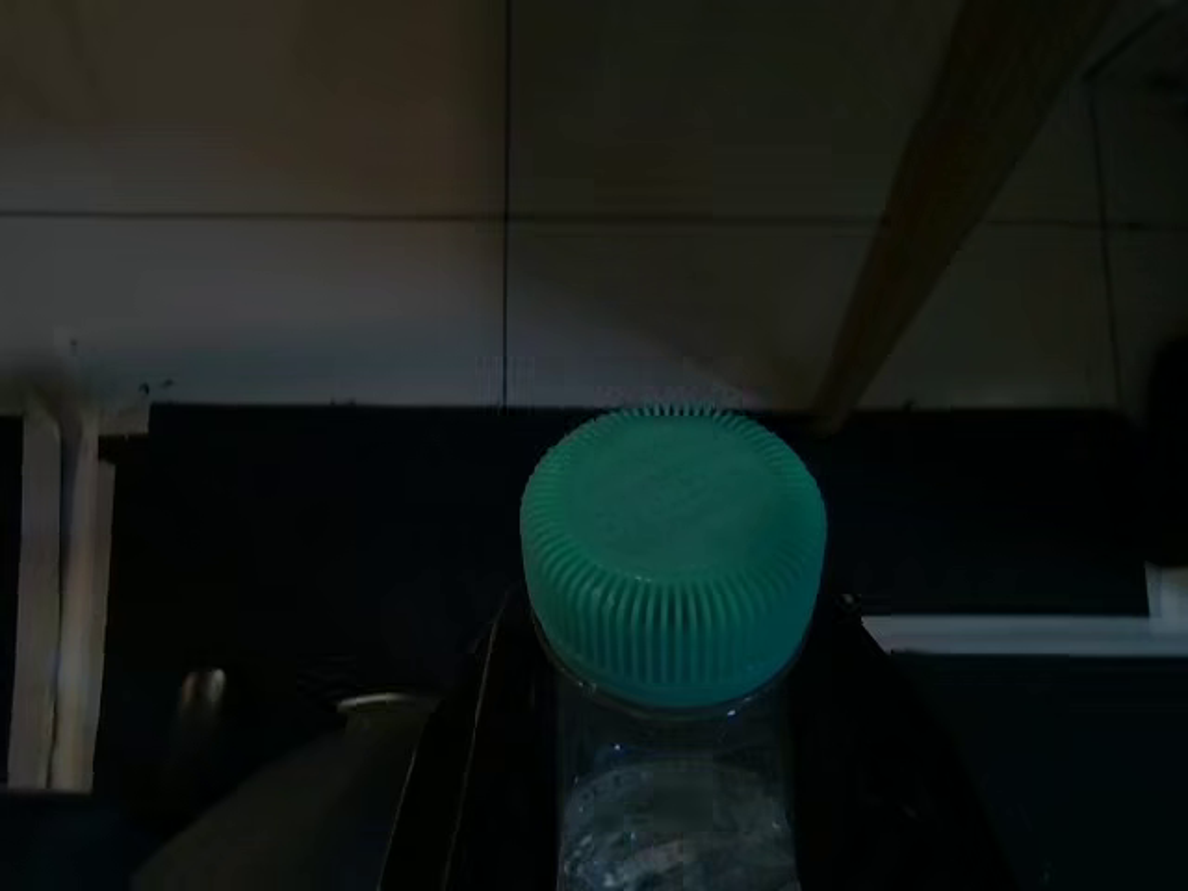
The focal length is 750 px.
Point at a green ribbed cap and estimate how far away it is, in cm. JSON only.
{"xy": [674, 520], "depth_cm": 6.4}
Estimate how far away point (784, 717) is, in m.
0.079
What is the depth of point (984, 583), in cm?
60.7
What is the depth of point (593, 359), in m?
0.649
